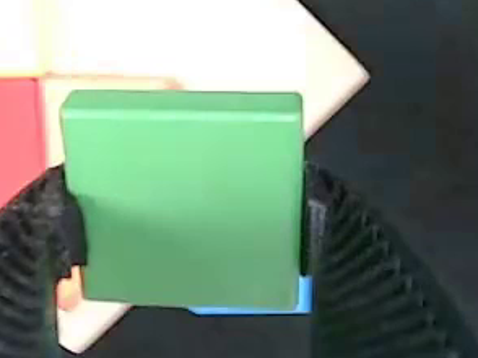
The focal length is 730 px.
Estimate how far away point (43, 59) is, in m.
0.200
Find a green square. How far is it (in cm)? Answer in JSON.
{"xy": [186, 179], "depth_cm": 11.7}
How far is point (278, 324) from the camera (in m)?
0.233
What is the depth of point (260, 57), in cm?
20.4
